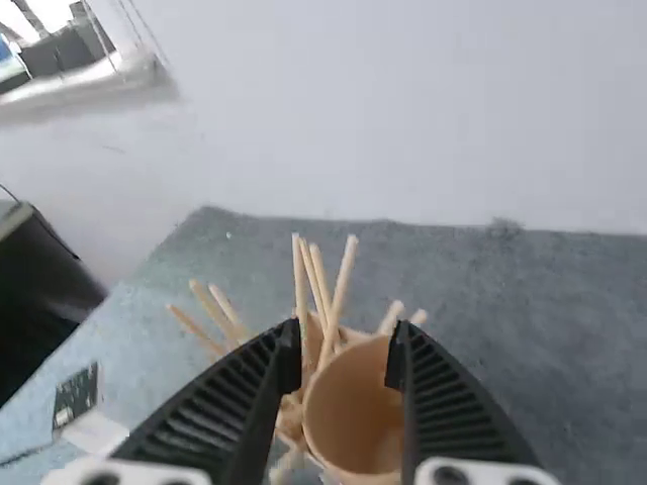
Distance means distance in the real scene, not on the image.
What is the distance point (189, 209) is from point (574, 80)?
61.0 cm

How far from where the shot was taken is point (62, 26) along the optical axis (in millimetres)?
647

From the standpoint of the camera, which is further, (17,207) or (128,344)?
(17,207)

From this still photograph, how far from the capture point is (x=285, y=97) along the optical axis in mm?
527

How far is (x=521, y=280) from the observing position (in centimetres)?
46.3

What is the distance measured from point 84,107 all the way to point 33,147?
0.243 metres

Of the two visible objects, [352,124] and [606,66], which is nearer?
[606,66]

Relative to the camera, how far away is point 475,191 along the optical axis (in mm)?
510

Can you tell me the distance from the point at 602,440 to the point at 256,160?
494 mm

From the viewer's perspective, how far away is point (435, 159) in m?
0.502

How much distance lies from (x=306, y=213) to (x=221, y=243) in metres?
0.137

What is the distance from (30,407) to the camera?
56.0 centimetres

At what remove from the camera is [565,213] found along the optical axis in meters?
0.482

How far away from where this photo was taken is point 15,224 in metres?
1.095

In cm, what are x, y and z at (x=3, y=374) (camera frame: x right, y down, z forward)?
(-89.9, 35.7, 123.9)

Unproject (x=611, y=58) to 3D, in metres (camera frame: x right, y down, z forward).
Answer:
(0.221, -0.148, 0.363)

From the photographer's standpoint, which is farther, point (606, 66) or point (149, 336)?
point (149, 336)

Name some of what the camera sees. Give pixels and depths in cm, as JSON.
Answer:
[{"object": "plain white wall", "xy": [403, 121], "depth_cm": 48.6}]
